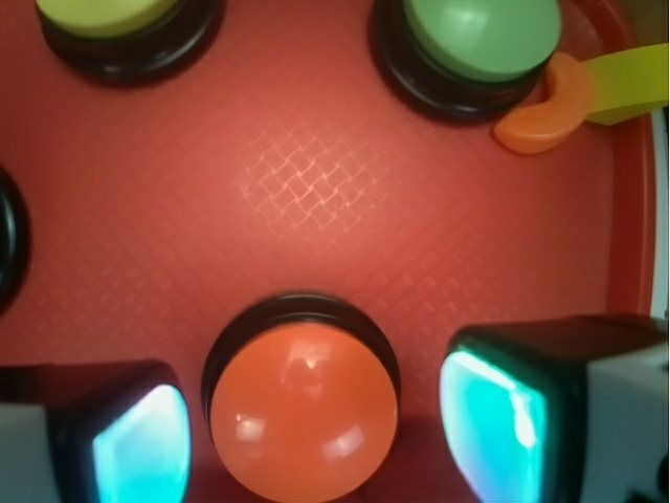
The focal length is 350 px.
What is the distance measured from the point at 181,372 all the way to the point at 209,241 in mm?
60

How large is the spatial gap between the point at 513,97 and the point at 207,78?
140 millimetres

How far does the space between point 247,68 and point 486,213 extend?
0.132 m

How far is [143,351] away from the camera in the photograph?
0.498 ft

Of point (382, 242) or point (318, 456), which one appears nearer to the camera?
point (318, 456)

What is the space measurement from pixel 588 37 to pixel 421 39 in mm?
125

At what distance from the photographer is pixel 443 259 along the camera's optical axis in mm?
163

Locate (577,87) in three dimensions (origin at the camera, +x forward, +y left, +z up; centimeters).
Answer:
(15.4, -12.5, 8.1)

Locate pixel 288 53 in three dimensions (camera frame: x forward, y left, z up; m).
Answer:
(0.157, 0.014, 0.094)

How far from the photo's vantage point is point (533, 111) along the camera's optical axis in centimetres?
15.6

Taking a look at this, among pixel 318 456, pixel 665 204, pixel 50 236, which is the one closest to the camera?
pixel 318 456

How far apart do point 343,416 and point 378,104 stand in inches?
5.35

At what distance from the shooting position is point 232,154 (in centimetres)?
15.5

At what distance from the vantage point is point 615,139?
171mm

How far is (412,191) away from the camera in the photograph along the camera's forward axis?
0.162 meters

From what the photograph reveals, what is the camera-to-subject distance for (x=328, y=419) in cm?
12.4

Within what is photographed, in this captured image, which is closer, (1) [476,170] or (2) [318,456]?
(2) [318,456]

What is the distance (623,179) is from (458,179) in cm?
9.4

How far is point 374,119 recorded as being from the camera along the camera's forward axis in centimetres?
16.0

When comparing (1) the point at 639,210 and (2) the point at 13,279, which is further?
(1) the point at 639,210

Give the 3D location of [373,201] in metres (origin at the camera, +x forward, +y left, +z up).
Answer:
(0.160, -0.026, 0.025)

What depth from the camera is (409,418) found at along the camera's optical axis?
0.530 ft

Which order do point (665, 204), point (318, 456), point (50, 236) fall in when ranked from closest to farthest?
point (318, 456) → point (50, 236) → point (665, 204)
